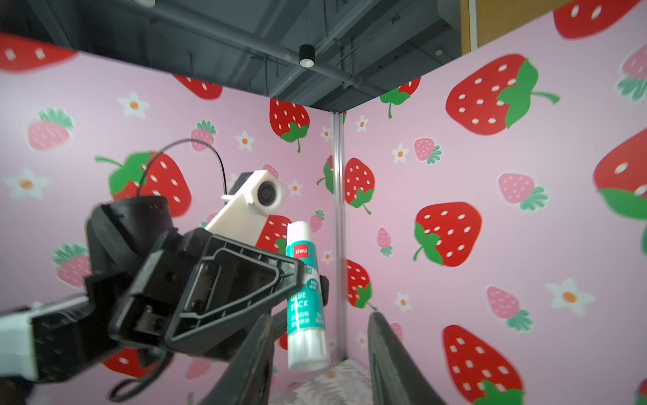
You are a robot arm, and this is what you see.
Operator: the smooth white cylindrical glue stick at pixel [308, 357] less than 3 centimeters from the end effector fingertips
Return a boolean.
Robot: true
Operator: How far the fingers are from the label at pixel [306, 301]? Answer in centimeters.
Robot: 1.9
